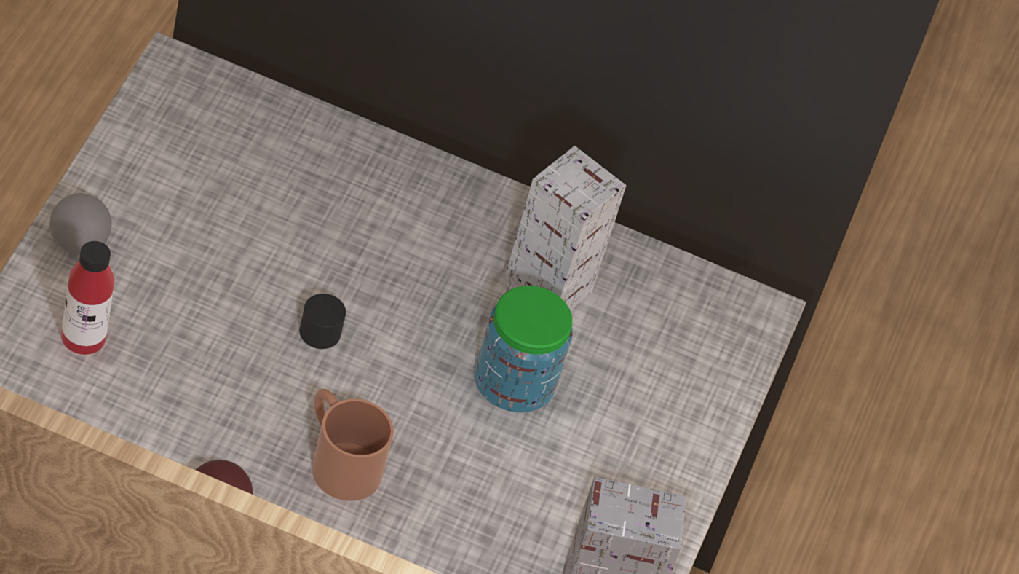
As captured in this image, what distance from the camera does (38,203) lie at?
456.6 cm

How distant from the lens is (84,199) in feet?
12.020

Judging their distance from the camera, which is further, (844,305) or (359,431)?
(844,305)

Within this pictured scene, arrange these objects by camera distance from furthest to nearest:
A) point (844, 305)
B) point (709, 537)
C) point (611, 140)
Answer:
point (844, 305)
point (709, 537)
point (611, 140)

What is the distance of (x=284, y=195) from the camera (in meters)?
3.798

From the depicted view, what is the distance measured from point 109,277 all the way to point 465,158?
0.601 metres

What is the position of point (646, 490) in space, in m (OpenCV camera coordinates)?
(0.133, 0.197, 3.438)

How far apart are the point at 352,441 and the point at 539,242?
0.955 feet

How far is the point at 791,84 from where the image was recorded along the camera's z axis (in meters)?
3.748

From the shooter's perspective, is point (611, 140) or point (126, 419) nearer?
point (126, 419)

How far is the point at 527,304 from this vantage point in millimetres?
3618

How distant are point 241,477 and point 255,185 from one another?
0.432 m

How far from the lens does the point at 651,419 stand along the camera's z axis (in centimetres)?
370.0

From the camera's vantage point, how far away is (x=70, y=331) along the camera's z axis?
141.63 inches

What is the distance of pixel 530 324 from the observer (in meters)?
3.602

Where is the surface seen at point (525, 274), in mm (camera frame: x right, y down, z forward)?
(17, -13, 3733)

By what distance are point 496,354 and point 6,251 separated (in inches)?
43.23
